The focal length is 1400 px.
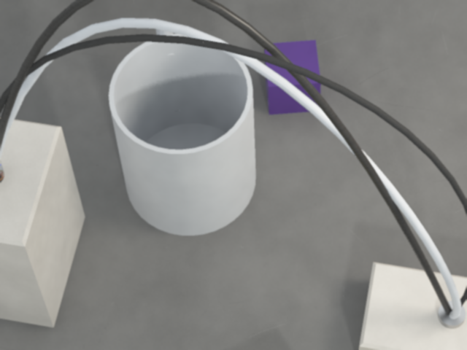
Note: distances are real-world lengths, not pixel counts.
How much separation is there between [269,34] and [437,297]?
25.4 centimetres

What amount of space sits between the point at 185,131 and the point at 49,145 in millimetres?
161

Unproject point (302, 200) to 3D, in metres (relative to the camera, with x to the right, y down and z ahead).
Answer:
(0.048, 0.017, 0.965)

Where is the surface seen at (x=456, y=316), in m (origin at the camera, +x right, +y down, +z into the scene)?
(0.138, 0.088, 0.869)

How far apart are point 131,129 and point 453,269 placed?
237 mm

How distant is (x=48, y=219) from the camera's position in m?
0.86

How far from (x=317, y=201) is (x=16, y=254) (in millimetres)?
231

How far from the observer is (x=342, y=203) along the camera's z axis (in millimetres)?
963

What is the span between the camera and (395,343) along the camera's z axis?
87.7 cm

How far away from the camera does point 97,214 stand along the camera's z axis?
96.5 cm

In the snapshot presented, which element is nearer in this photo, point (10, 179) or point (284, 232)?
point (10, 179)

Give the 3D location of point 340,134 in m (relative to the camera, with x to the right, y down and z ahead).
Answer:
(0.057, -0.022, 0.751)

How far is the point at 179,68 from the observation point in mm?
933

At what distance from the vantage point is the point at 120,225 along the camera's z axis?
3.149 feet

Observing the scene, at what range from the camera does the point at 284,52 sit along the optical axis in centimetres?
98.2

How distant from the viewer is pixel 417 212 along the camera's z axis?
0.96 metres

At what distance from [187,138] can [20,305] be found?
0.17 meters

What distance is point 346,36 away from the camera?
103.2 cm

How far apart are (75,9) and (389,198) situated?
0.22 m

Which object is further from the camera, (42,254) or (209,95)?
(209,95)

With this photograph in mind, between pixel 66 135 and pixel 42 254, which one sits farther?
pixel 66 135
